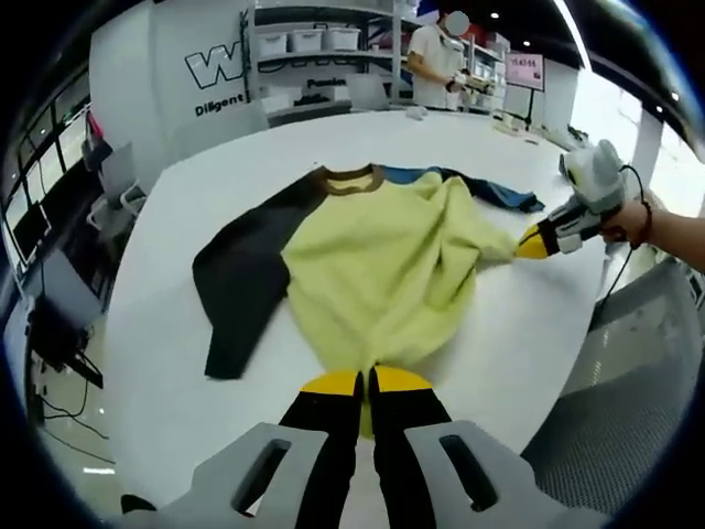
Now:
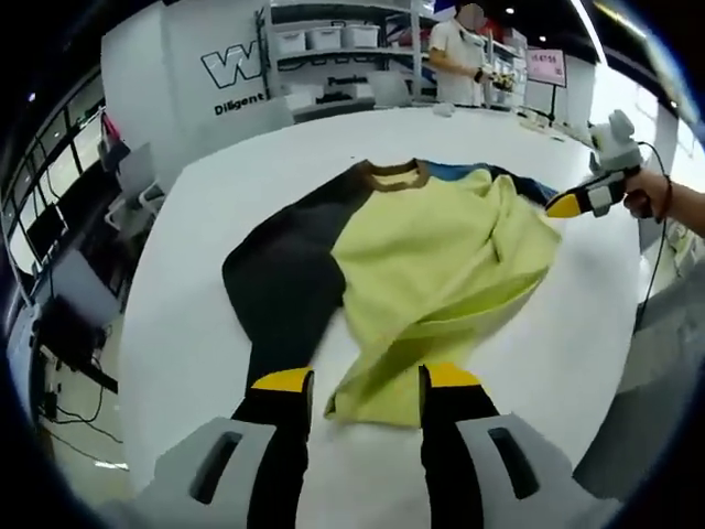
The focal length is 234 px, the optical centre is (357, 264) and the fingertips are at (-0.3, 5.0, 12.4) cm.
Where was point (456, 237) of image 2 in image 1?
[397, 237]
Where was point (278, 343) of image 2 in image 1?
[234, 333]
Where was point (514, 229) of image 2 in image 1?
[460, 229]
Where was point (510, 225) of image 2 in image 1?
[455, 225]
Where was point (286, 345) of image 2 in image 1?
[240, 335]
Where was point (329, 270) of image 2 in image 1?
[279, 268]
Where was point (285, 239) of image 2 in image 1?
[245, 241]
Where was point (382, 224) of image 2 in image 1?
[332, 226]
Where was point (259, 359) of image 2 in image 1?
[218, 352]
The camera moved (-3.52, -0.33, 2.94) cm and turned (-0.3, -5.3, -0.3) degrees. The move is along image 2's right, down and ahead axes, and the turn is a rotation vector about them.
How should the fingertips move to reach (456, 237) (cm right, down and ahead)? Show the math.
Same point in image 1: (397, 237)
Lens distortion: too large to triangulate
Depth by eye ≈ 24.6 cm
Right of the camera ≈ 11.1 cm
Down from the camera ≈ -3.0 cm
From the fingertips = (right, down, depth) − fingertips = (11.1, -3.0, 24.6) − (-0.3, 5.0, 12.4) = (11.4, -8.0, 12.2) cm
If I closed now, would that point be between the fingertips? no
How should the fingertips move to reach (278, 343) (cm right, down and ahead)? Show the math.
Same point in image 1: (234, 333)
Lens distortion: too large to triangulate
Depth by eye ≈ 17.6 cm
Right of the camera ≈ -6.5 cm
Down from the camera ≈ 6.4 cm
From the fingertips = (right, down, depth) − fingertips = (-6.5, 6.4, 17.6) − (-0.3, 5.0, 12.4) = (-6.2, 1.4, 5.2) cm
If I closed now, would that point be between the fingertips? no
